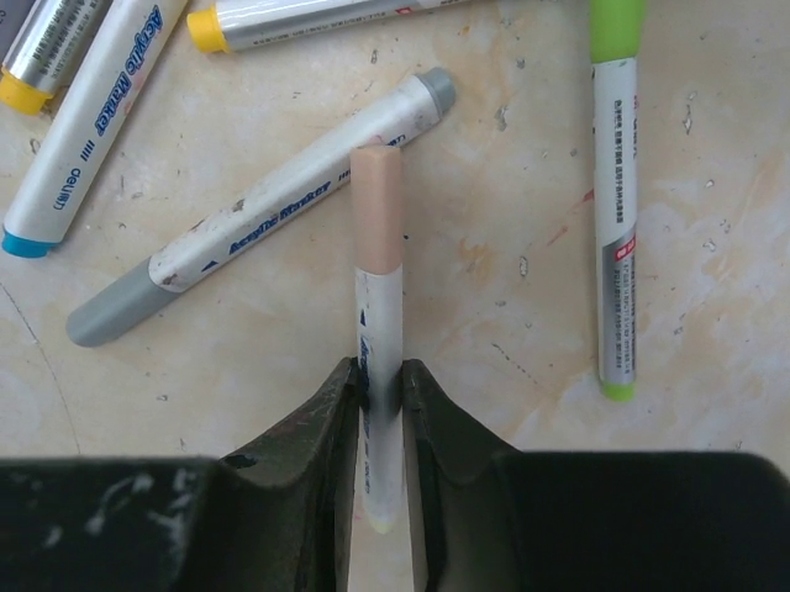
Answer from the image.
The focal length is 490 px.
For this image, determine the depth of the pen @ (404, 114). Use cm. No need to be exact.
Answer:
The camera is 12 centimetres from the pen @ (404, 114).
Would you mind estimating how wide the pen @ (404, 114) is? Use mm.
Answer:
Approximately 12 millimetres.
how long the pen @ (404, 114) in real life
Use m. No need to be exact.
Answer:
0.12 metres.
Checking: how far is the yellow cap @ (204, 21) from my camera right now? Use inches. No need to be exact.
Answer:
That's 4 inches.
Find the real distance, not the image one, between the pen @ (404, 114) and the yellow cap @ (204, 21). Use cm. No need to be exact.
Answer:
That's roughly 5 centimetres.
